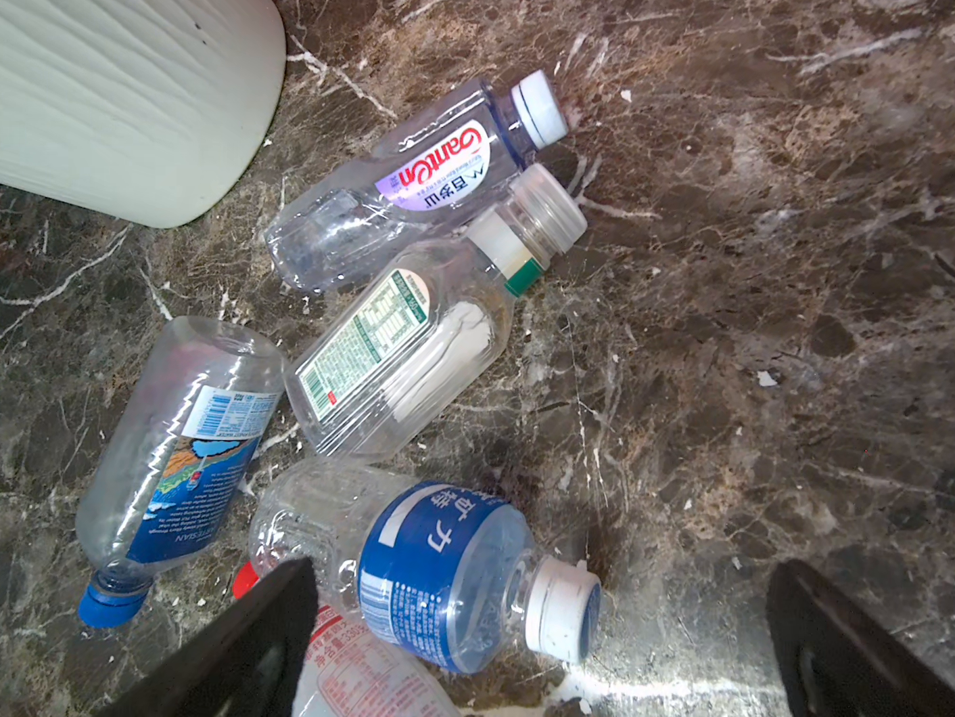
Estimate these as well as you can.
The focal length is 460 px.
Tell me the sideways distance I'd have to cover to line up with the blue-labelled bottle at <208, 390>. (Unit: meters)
0.182 m left.
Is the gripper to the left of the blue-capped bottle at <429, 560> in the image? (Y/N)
N.
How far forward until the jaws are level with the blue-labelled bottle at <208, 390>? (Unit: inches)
Approximately 6.0 in.
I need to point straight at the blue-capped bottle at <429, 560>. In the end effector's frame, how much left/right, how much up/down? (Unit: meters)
0.041 m left / 0.067 m down.
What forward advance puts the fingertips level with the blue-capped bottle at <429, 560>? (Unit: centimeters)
Approximately 5.8 cm.
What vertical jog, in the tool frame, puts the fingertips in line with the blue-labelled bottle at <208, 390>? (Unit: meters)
0.058 m down.
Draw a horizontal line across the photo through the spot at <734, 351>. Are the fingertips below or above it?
Below.
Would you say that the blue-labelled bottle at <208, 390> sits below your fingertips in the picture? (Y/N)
N.
